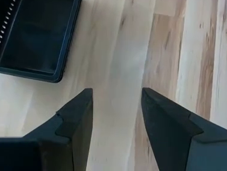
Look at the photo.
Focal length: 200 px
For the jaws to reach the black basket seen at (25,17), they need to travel 4.7 inches left, 0.9 inches up and 7.4 inches forward.
